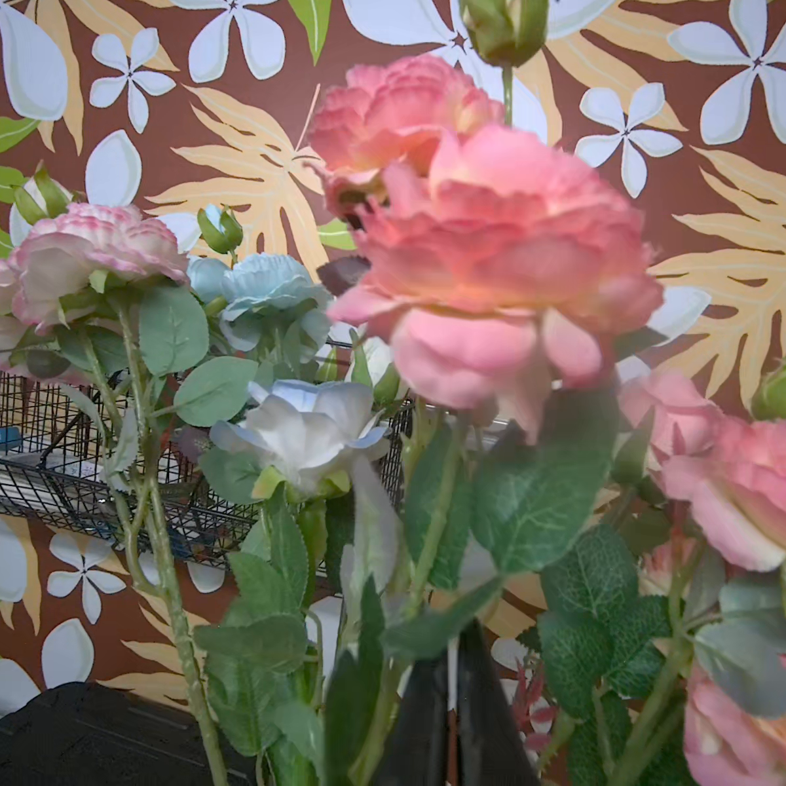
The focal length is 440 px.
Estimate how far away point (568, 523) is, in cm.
8.9
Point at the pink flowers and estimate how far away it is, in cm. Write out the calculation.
Pixel: (496, 272)
Edge pixels: (403, 375), (585, 165)
Apparent span = sqrt((585 - 403)**2 + (375 - 165)**2) = 278 px
Physical span ~ 4.7 cm
Depth = focal length * physical span / apparent span = 440 * 4.7 / 278 = 7.4 cm
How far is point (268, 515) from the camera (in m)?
0.197
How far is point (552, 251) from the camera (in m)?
0.075
